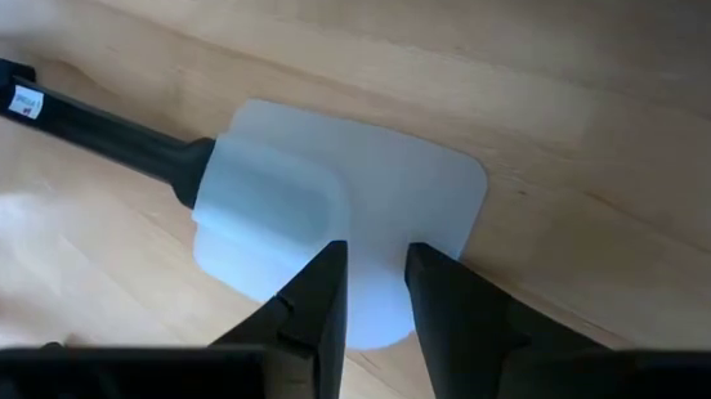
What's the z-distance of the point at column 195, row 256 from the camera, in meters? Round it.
0.14
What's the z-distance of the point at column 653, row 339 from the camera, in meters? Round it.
0.07
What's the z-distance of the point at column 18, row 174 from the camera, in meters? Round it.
0.21
